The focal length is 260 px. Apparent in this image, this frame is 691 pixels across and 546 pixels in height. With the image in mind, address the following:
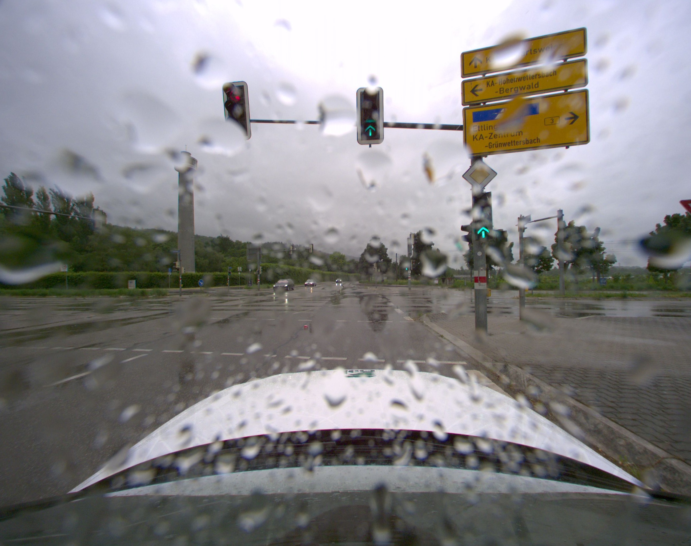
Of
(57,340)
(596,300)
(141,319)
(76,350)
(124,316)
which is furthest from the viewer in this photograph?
(596,300)

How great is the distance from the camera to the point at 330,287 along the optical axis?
3702cm

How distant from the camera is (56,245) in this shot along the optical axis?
79787 mm

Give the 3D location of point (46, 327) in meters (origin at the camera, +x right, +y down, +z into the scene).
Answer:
(-10.61, 1.92, 9.02)

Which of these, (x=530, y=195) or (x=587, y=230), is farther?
(x=587, y=230)

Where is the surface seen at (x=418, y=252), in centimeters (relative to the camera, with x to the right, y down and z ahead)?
(1175, -333, 4472)

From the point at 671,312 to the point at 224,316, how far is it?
1762 centimetres

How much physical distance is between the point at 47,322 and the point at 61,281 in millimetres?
42316

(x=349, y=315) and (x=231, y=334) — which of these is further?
(x=349, y=315)

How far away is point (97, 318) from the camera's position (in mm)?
10587

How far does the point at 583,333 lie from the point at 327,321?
7.07 meters

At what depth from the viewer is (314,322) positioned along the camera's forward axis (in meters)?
8.68

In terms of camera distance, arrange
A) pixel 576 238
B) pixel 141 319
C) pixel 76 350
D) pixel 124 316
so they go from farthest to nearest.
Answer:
pixel 576 238, pixel 124 316, pixel 141 319, pixel 76 350

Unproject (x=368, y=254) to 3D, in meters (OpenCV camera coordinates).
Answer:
(3.60, -3.40, 52.92)

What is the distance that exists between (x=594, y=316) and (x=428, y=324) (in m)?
5.92

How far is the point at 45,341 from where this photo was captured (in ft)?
21.8

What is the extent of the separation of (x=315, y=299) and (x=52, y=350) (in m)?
12.9

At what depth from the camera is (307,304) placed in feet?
47.6

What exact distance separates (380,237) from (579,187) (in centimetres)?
4812

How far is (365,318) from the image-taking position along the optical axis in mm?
9244

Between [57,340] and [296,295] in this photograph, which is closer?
[57,340]

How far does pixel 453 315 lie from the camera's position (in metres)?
9.39

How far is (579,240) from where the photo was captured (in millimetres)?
32888
